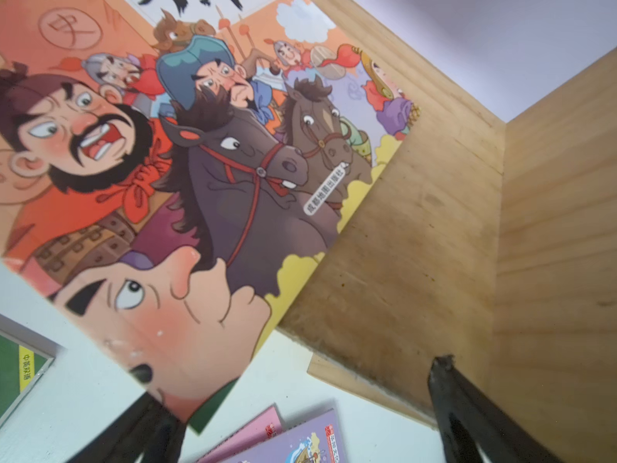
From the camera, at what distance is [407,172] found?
14.1cm

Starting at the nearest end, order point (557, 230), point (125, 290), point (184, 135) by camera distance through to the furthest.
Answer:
point (125, 290)
point (184, 135)
point (557, 230)

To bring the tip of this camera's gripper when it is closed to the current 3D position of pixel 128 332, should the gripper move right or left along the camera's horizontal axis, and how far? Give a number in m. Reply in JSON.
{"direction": "left", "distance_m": 0.049}

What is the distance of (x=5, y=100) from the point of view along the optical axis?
0.078 metres

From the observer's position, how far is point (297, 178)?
0.111 m

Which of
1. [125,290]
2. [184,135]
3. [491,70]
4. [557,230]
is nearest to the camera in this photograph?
[125,290]

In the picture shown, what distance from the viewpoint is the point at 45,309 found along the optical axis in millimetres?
235

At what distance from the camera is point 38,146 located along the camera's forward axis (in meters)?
0.078

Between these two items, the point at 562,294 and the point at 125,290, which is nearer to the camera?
the point at 125,290

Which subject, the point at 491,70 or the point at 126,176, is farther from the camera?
the point at 491,70

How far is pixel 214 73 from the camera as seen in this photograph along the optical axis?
11.2cm

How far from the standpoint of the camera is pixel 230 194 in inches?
3.85

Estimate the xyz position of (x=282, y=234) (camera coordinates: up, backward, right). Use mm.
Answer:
(-1, -100, -10)

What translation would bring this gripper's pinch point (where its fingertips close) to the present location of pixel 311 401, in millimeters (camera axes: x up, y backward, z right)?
(-123, -190, 2)

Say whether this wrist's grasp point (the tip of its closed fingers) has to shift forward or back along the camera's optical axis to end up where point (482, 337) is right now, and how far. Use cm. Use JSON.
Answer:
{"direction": "forward", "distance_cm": 2.7}

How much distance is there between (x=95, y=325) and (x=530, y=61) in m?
0.428

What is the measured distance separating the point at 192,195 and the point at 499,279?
152 mm

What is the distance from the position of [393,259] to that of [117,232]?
0.106m

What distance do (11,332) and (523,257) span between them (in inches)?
14.91

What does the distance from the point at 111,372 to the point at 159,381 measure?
232mm

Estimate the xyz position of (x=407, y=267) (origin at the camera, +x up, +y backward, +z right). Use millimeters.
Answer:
(-16, -121, 46)

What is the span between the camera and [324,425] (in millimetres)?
276

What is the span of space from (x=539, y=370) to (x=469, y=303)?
1.28 inches

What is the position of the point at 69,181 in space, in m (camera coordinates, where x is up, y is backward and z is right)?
(0.014, -0.078, -0.073)

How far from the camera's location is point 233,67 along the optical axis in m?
0.117

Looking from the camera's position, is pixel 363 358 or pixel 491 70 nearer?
pixel 363 358

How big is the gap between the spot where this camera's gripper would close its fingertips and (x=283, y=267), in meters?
0.038
